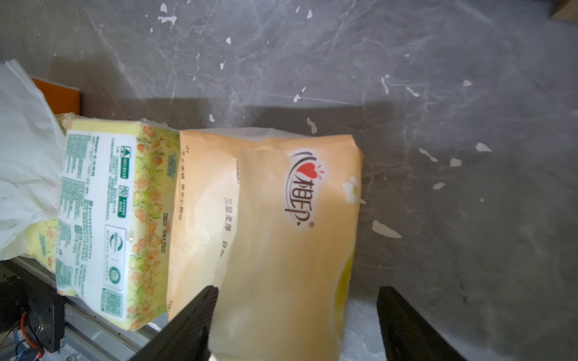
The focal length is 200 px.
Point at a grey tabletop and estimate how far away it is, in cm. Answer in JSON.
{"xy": [469, 125], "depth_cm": 10.3}
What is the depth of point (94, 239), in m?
0.13
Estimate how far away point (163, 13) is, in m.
0.18
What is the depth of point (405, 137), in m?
0.11
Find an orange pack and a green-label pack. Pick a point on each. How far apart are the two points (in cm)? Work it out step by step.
Orange pack: at (57, 95), depth ≈ 20.9 cm
Green-label pack: at (103, 219), depth ≈ 12.7 cm
Offset across the image ≈ 16.3 cm
Depth offset = 20.9 - 12.7 = 8.2 cm
Distance = √(offset across the image² + depth offset²) = √(16.3² + 8.2²) = 18.2 cm
